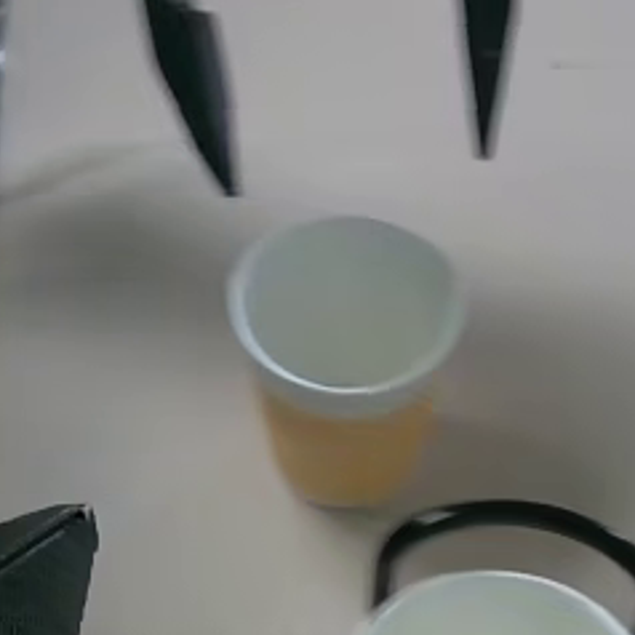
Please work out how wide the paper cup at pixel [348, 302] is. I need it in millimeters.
Roughly 65 mm.
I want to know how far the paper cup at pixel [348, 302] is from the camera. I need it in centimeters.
36.0 cm.
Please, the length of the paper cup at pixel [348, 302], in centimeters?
Around 9.5 cm long.
